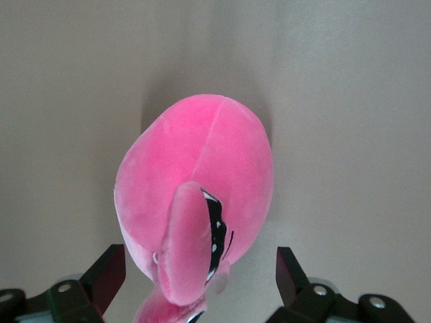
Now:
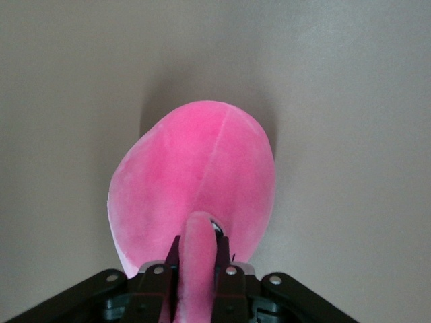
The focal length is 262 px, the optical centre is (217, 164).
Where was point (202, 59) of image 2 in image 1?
[199, 59]
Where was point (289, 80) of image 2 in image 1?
[282, 73]
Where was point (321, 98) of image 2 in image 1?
[313, 88]
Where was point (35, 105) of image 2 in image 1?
[40, 114]
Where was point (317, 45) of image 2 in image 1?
[306, 39]
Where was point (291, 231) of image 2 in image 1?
[294, 220]
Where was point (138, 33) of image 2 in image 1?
[137, 40]
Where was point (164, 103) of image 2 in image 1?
[165, 104]
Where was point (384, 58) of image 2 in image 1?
[369, 47]
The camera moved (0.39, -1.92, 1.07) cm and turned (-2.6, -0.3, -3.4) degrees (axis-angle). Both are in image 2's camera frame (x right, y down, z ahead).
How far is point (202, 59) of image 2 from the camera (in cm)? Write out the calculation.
In image 1: (199, 59)
Lens distortion: small
Without the rotation = (199, 59) rotated by (2.6, 0.3, 3.4) degrees = (207, 44)
Parallax in y = 44 − 59 = -15 px
Pixels from centre = 44 − 164 = -120 px
Depth = (focal length × move down − pixels from centre × move ahead) / parallax = (262 × (-1.92) − (-120) × 1.07) / (-15) = (-503.04 − (-128.4)) / (-15) = -374.64 / (-15) = 25.0 cm
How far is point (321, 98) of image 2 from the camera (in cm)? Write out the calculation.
In image 1: (313, 88)
Lens distortion: small
Without the rotation = (313, 88) rotated by (2.6, 0.3, 3.4) degrees = (321, 81)
Parallax in y = 81 − 98 = -17 px
Pixels from centre = 81 − 164 = -83 px
Depth = (focal length × move down − pixels from centre × move ahead) / parallax = (262 × (-1.92) − (-83) × 1.07) / (-17) = (-503.04 − (-88.81)) / (-17) = -414.23 / (-17) = 24.4 cm
